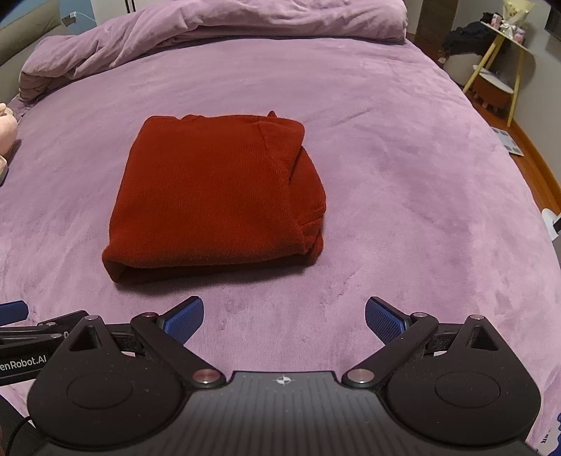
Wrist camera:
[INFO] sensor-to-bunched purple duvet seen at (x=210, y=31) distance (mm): 627
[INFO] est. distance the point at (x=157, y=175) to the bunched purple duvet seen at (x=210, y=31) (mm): 727
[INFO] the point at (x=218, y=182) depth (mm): 242
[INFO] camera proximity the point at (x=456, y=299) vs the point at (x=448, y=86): point at (x=456, y=299)
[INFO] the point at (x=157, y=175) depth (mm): 243
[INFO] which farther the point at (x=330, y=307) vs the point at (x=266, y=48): point at (x=266, y=48)
